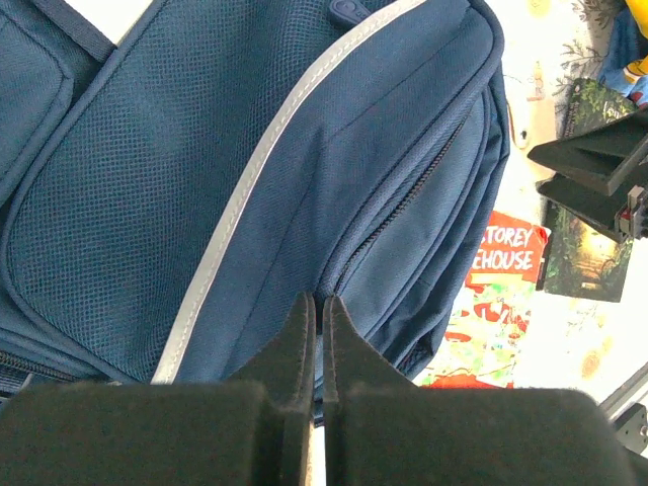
Please report the distance between the lens and the spot at pixel x=613, y=220. Answer: roughly 38.3 centimeters
How far away from the viewer does the spot at pixel x=507, y=183 sit? Answer: roughly 40.8 centimeters
Are the camera and the spot at pixel x=581, y=92 separated by more than 20 centimeters? Answer: yes
